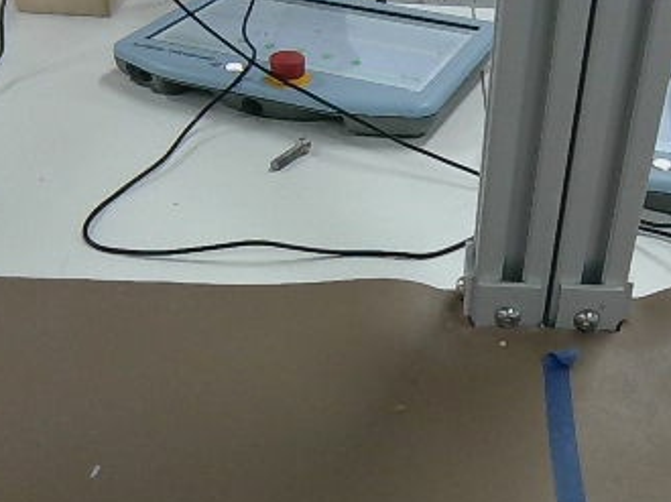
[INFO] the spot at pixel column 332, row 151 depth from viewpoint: 0.755 meters
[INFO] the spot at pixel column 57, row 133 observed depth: 0.779 meters
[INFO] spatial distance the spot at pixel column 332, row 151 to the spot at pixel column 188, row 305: 0.369 meters
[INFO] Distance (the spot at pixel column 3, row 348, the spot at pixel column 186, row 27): 0.562 meters
